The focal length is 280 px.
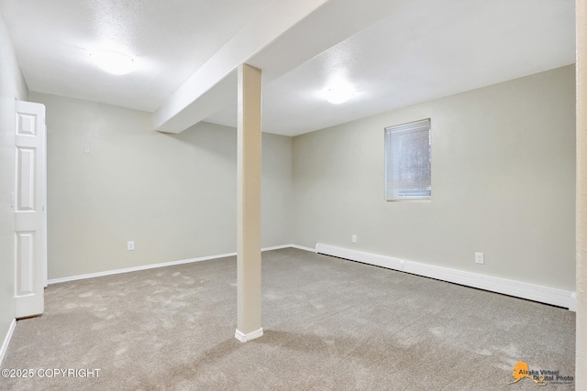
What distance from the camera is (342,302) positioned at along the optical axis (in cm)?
286

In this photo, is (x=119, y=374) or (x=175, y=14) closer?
(x=119, y=374)

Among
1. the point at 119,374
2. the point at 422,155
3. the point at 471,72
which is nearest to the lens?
the point at 119,374

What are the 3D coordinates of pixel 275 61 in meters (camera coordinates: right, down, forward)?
(-0.14, -1.02, 2.11)

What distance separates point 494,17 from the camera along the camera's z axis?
200cm

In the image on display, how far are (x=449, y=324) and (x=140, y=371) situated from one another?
2.37m

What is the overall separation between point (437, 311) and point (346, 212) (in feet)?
8.01

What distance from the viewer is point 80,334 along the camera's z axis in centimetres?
221

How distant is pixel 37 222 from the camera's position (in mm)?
2535

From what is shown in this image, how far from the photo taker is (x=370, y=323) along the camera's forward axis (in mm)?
2377

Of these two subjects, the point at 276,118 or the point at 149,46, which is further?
the point at 276,118

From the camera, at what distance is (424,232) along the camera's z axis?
3836mm

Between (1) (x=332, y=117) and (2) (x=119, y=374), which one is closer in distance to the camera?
(2) (x=119, y=374)

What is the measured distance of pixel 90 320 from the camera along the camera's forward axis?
245 centimetres

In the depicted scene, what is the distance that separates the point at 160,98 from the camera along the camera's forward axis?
3689 mm

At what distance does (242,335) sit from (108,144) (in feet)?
11.2

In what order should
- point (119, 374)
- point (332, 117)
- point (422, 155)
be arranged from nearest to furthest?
point (119, 374) → point (422, 155) → point (332, 117)

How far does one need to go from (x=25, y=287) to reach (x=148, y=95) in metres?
2.44

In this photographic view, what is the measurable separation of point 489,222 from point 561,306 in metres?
0.99

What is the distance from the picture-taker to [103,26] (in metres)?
2.14

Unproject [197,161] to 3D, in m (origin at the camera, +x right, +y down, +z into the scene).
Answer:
(-1.64, -0.58, 4.75)

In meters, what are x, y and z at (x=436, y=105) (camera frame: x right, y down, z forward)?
(1.90, -1.20, 3.71)

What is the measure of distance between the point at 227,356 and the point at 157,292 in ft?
5.57
